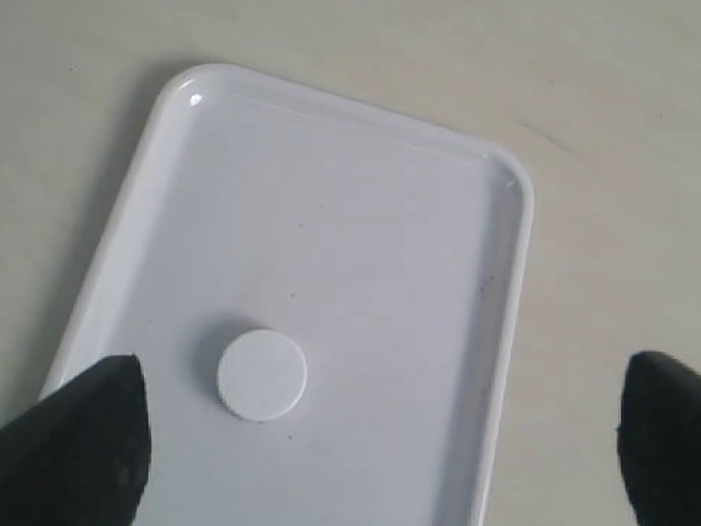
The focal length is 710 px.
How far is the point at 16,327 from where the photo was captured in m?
0.320

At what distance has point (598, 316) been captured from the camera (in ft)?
1.172

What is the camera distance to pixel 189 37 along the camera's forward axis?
36.1 cm

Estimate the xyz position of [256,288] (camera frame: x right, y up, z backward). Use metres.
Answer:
(-0.043, -0.012, -0.335)

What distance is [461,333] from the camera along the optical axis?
1.129 ft

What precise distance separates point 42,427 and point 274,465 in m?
0.234

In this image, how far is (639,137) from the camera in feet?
1.260

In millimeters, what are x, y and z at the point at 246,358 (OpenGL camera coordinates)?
(-45, -42, -322)

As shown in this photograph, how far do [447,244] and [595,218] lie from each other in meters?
0.083

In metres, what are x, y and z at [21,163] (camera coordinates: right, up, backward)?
(-0.151, 0.046, -0.336)

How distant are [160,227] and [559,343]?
0.650 feet

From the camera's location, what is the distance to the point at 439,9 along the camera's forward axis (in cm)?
38.5

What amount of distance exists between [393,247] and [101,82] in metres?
0.163

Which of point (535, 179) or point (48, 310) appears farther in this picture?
point (535, 179)

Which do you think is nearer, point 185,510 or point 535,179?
point 185,510

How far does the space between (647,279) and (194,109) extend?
0.244m

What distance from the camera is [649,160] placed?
38.2 centimetres

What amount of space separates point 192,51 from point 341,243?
12.4 centimetres

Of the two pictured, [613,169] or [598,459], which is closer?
[598,459]

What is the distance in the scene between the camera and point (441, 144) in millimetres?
362

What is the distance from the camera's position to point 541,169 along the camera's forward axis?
14.62 inches
